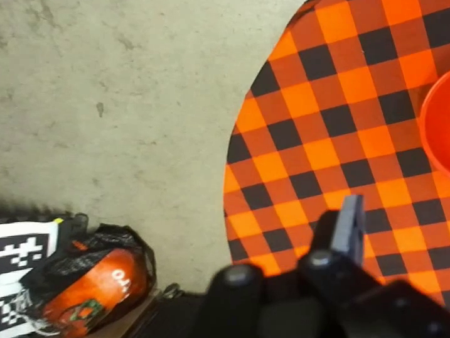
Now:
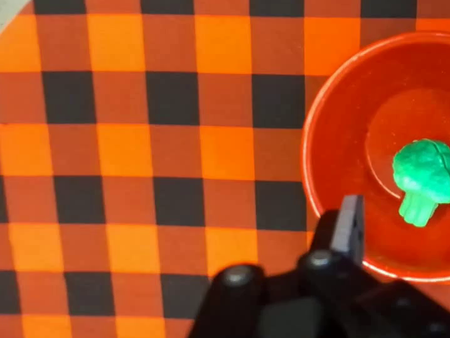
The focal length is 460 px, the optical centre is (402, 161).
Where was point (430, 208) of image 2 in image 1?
out of view
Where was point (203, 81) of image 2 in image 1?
[352, 107]
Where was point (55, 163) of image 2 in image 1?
[287, 169]
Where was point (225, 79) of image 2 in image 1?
[364, 103]
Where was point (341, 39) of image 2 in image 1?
[423, 65]
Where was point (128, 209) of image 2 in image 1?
[332, 184]
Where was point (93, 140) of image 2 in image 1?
[303, 153]
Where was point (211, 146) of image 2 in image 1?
[366, 140]
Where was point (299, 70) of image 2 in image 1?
[403, 87]
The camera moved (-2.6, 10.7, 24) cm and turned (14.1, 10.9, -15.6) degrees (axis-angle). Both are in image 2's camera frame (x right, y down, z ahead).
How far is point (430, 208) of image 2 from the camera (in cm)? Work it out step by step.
Same point in image 1: out of view, so can't triangulate
Depth by eye ≈ 31.4 cm
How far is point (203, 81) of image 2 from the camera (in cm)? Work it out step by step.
Same point in image 1: (352, 107)
Lens distortion: small
Corrected for the turn = (352, 107) rotated by (-14.1, -10.9, 15.6) degrees = (263, 196)
Shift in y = 196 - 81 = 115 px
Pixels from centre = 196 - 161 = 35 px
Depth = (focal length × move down - pixels from centre × move ahead) / shift = (460 × 10.7 - 35 × 24) / 115 = (4922 - 840) / 115 = 4082 / 115 = 35.5 cm
